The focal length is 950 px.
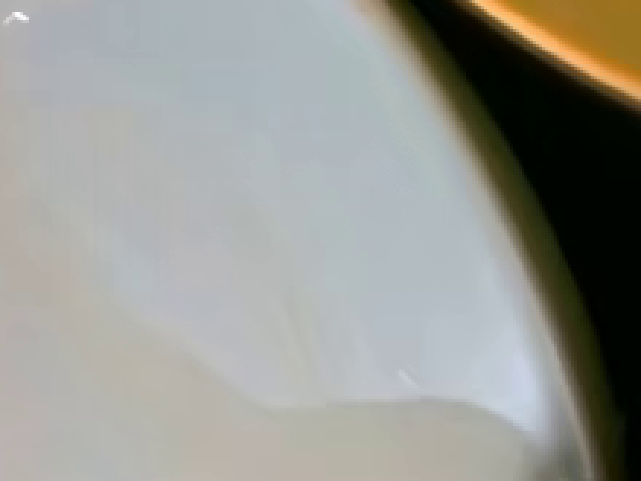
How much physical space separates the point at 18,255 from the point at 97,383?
0.93 inches

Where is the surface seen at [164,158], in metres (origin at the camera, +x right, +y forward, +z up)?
(-0.020, 0.137, 0.011)

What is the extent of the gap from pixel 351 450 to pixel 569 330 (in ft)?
0.119

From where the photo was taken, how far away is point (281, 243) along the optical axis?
127mm

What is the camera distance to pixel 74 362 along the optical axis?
0.155 m

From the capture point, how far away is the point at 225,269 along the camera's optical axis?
134mm

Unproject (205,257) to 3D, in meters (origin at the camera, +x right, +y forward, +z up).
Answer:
(-0.015, 0.136, -0.002)

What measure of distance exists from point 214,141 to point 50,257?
0.124ft

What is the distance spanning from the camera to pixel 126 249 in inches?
5.67

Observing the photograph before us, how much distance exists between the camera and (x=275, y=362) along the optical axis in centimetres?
13.1

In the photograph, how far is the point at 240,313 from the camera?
0.437 feet

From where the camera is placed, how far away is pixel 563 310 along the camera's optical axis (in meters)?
0.101

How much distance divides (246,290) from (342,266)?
0.66 inches

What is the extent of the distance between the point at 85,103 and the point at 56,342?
0.123ft

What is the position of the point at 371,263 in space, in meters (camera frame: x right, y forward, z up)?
(0.007, 0.118, -0.003)

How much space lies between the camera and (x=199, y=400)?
0.140 m

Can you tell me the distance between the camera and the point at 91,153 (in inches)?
5.71
